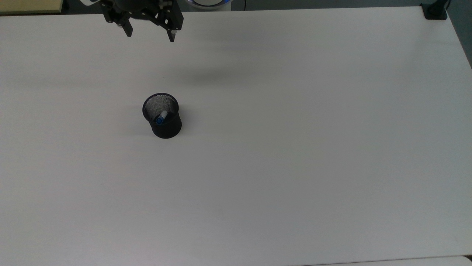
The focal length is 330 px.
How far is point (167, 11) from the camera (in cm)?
60.0
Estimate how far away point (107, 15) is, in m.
0.636
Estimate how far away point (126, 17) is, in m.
0.628
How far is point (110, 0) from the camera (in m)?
0.607
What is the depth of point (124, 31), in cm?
68.1
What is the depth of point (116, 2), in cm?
56.3
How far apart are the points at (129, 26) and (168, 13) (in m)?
0.128
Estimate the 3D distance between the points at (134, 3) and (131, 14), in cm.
5.5
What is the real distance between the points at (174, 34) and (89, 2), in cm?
19.6
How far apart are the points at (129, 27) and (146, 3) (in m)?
0.133
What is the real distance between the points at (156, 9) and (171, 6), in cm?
3.0
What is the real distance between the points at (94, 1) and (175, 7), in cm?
14.9
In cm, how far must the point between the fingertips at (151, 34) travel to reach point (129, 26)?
4.6
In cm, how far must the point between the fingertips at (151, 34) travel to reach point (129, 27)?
4.6
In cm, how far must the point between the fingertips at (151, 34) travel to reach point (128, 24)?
4.9
